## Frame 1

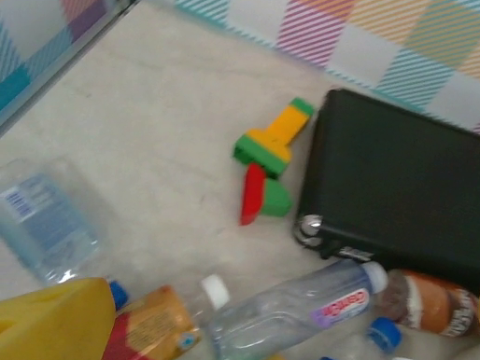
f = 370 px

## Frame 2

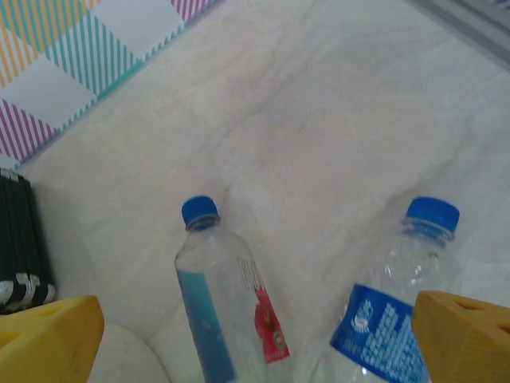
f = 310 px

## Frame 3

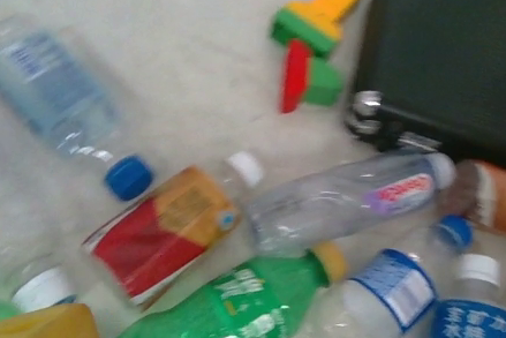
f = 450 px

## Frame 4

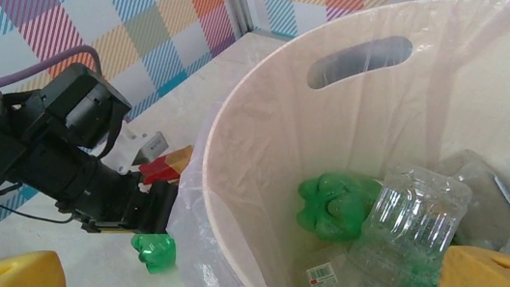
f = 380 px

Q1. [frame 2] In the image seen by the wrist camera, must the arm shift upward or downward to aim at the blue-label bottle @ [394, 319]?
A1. Down.

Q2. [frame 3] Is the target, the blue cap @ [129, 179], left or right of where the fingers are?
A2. Left.

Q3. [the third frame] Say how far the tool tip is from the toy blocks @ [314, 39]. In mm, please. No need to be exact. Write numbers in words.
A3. Three hundred sixty-six millimetres.

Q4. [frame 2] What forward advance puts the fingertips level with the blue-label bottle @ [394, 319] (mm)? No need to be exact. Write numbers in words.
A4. Fifty-four millimetres.

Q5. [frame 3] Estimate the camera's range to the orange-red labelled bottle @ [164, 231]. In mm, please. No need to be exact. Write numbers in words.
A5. Two hundred ninety-five millimetres.

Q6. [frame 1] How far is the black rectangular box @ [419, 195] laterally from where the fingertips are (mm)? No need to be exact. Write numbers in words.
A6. Right: one hundred forty-two millimetres.

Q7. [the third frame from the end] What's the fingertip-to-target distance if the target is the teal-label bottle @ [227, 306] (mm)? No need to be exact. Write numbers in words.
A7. One hundred thirty millimetres.

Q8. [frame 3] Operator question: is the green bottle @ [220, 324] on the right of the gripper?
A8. No.

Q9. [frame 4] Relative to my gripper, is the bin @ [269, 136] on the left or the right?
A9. Right.

